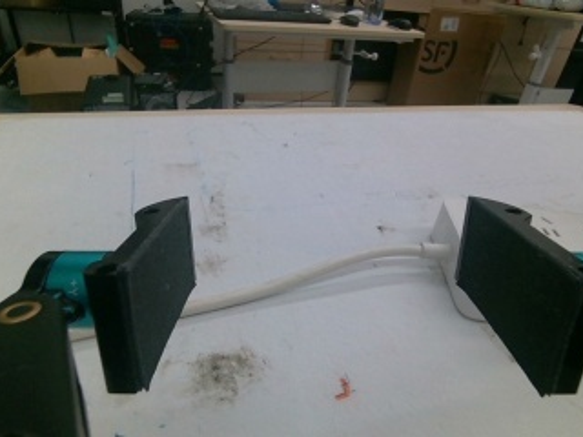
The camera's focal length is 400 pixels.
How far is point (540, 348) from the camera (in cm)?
8.0
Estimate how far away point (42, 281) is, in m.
0.076
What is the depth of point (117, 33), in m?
2.586
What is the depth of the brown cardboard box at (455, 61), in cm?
280.0
